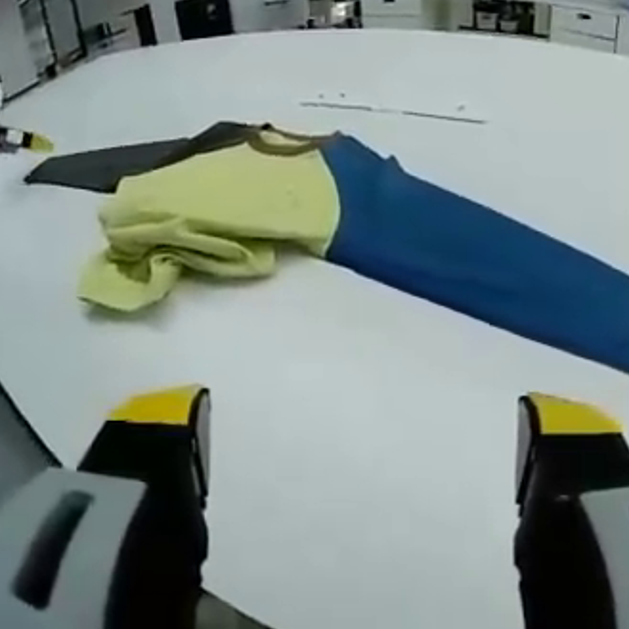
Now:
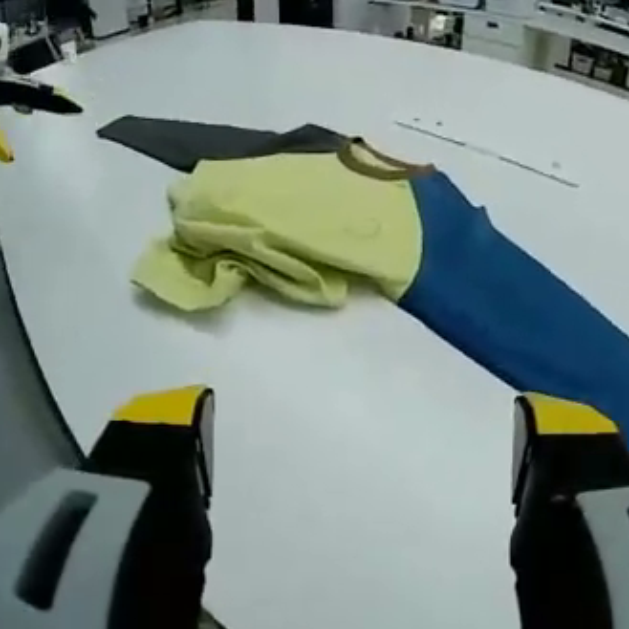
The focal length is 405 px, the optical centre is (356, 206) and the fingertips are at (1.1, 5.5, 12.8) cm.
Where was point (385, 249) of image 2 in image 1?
[304, 213]
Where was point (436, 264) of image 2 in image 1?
[356, 216]
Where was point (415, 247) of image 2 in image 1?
[333, 205]
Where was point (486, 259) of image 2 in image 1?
[403, 201]
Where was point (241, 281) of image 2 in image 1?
[176, 272]
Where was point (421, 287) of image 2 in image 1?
[345, 239]
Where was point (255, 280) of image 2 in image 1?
[188, 268]
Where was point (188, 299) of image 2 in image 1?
[131, 300]
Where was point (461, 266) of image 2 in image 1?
[381, 213]
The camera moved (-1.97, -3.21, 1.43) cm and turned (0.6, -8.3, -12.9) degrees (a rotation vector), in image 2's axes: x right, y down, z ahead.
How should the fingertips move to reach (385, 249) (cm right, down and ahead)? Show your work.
Match in image 1: (304, 213)
Lens distortion: small
Corrected for the turn = (304, 213) rotated by (-0.6, 8.3, 12.9) degrees = (362, 212)
Parallax in y = 212 - 249 = -37 px
Pixels from centre = 212 - 206 = 6 px
Depth = (focal length * move down - pixels from centre * move ahead) / parallax = (405 * (-3.21) - 6 * 1.43) / (-37) = (-1300.05 - 8.58) / (-37) = -1308.63 / (-37) = 35.4 cm
Right of the camera = (x - centre x) * depth / focal length = (385 - 356) * 35.4 / 405 = 2.5 cm
Down from the camera = (y - centre y) * depth / focal length = (249 - 206) * 35.4 / 405 = 3.8 cm
From the fingertips = (right, down, depth) - fingertips = (2.5, 3.8, 35.4) - (1.1, 5.5, 12.8) = (1.4, -1.7, 22.6) cm
Is that point where the fingertips would close? no
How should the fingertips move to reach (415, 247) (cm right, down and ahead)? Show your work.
Match in image 1: (333, 205)
Lens distortion: small
Corrected for the turn = (333, 205) rotated by (-0.6, 8.3, 12.9) degrees = (392, 211)
Parallax in y = 211 - 247 = -36 px
Pixels from centre = 211 - 206 = 5 px
Depth = (focal length * move down - pixels from centre * move ahead) / parallax = (405 * (-3.21) - 5 * 1.43) / (-36) = (-1300.05 - 7.15) / (-36) = -1307.2 / (-36) = 36.3 cm
Right of the camera = (x - centre x) * depth / focal length = (415 - 356) * 36.3 / 405 = 5.3 cm
Down from the camera = (y - centre y) * depth / focal length = (247 - 206) * 36.3 / 405 = 3.7 cm
From the fingertips = (right, down, depth) - fingertips = (5.3, 3.7, 36.3) - (1.1, 5.5, 12.8) = (4.2, -1.8, 23.5) cm
Is that point where the fingertips would close? no
